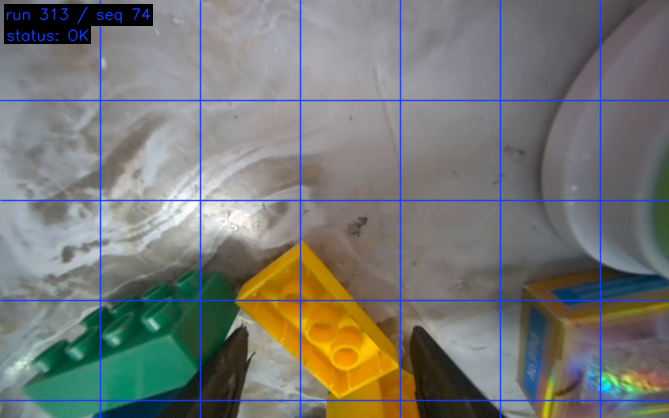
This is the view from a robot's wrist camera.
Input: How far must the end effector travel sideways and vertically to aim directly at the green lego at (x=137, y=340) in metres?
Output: 0.059m left and 0.020m up.
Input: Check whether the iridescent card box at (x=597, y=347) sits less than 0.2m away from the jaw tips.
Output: Yes.
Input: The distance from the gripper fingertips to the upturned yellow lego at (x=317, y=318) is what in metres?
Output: 0.011m.
